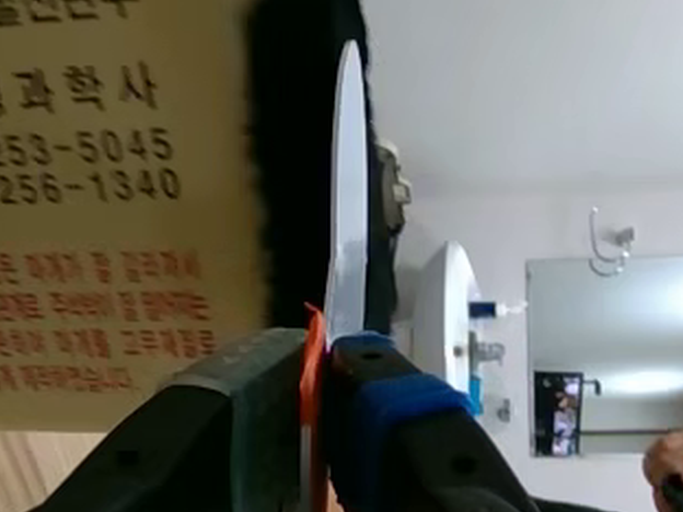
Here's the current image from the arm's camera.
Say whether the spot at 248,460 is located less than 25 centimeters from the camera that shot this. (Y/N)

Y

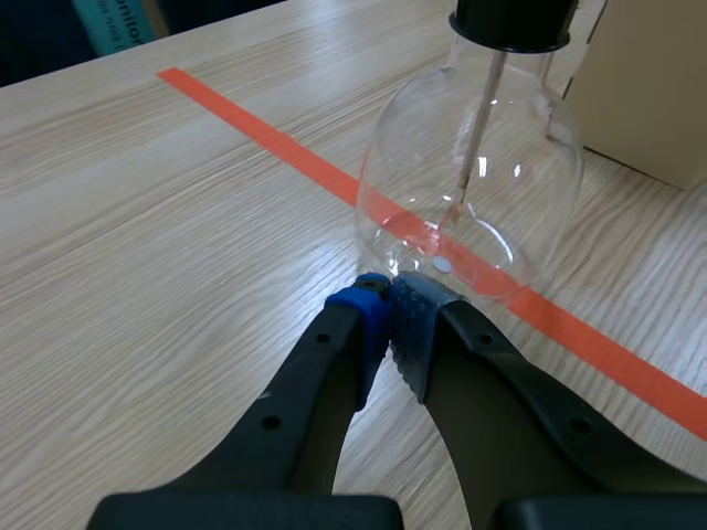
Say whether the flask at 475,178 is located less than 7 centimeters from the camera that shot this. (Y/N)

N

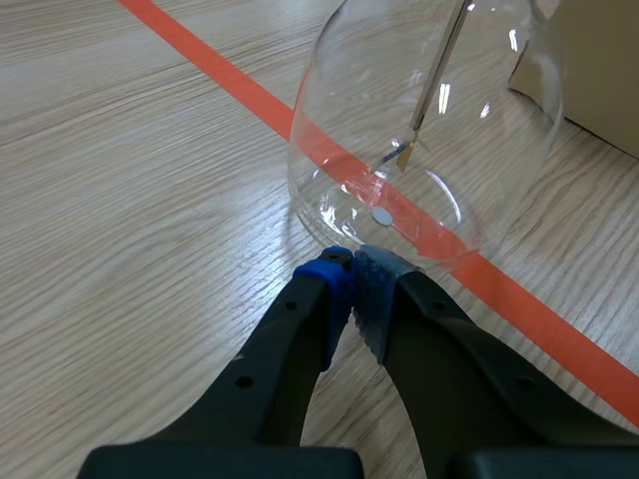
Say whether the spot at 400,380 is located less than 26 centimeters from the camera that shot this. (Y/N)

Y

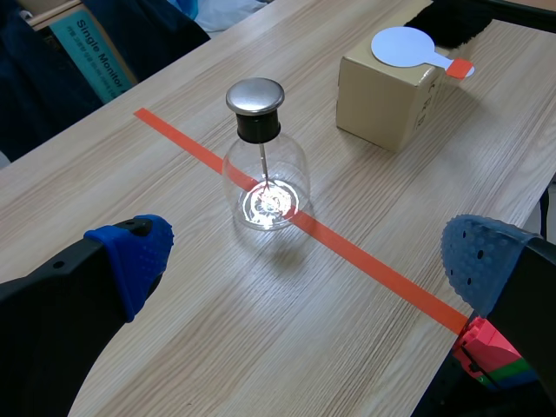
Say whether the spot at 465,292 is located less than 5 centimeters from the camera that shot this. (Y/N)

N

